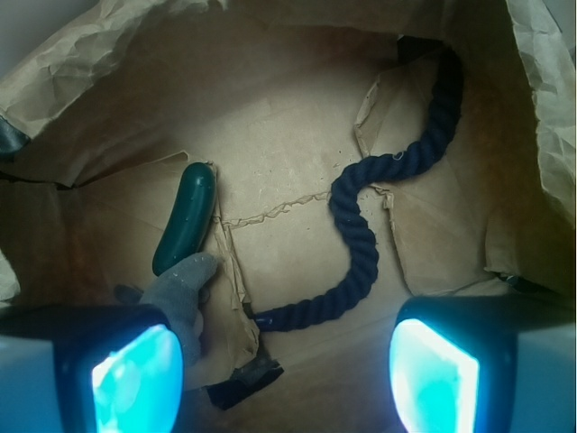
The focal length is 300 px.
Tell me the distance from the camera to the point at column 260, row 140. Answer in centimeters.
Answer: 19.3
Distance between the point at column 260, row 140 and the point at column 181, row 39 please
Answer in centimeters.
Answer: 7.3
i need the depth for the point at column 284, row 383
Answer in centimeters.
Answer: 19.1
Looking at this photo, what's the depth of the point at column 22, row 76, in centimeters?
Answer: 9.3
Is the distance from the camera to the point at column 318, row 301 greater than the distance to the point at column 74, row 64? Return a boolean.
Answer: true
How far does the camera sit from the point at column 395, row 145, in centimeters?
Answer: 19.0
